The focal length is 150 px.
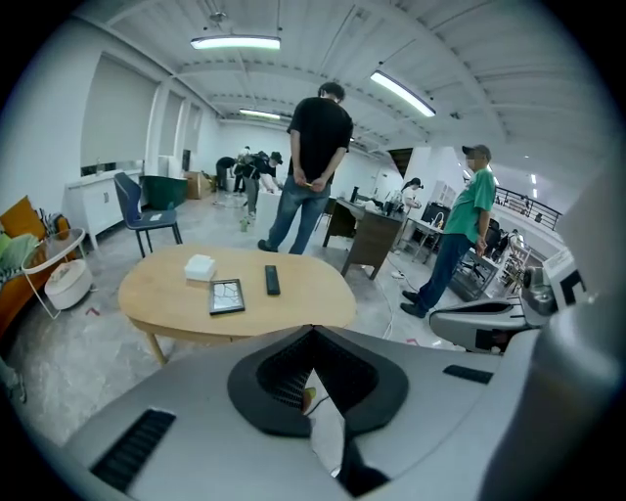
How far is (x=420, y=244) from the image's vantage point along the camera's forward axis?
279.1 centimetres

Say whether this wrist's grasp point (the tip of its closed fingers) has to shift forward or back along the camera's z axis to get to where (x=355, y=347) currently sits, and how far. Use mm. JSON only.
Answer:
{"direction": "back", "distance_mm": 39}

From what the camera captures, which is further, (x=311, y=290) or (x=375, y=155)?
(x=375, y=155)

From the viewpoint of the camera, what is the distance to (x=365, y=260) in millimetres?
1530

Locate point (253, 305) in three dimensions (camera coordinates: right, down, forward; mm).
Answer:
(-197, 184, 472)

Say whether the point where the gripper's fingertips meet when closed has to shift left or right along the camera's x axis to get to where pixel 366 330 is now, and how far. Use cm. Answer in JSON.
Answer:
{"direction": "right", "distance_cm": 40.7}

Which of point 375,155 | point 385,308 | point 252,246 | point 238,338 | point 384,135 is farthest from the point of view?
point 375,155

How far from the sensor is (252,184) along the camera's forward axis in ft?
7.88

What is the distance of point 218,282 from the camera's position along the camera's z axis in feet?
1.65

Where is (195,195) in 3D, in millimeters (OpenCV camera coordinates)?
(-2925, -1433, 3025)

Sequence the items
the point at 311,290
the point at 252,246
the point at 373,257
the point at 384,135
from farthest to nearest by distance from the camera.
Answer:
the point at 384,135, the point at 252,246, the point at 373,257, the point at 311,290

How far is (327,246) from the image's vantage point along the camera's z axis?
2.27 meters

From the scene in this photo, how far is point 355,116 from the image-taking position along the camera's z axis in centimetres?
302.7

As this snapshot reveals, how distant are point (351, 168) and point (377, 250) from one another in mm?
4726

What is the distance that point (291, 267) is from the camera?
2.408 ft

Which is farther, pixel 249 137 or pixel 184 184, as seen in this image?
pixel 249 137

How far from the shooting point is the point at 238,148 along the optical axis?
4198 mm

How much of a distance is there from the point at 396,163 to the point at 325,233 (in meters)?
4.07

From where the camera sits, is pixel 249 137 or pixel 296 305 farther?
pixel 249 137

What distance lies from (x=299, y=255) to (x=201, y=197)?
152.46 inches

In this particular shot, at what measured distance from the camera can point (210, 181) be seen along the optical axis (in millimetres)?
3606

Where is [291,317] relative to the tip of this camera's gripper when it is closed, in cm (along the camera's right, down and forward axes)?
(-7.4, 16.7, 36.2)

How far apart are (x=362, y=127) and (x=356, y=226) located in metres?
4.04

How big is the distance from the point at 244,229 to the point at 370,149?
210.36 inches

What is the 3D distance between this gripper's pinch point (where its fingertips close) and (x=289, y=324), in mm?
388

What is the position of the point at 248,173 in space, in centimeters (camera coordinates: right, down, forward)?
(-111.7, -140.1, 234.7)

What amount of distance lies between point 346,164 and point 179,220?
17.425 ft
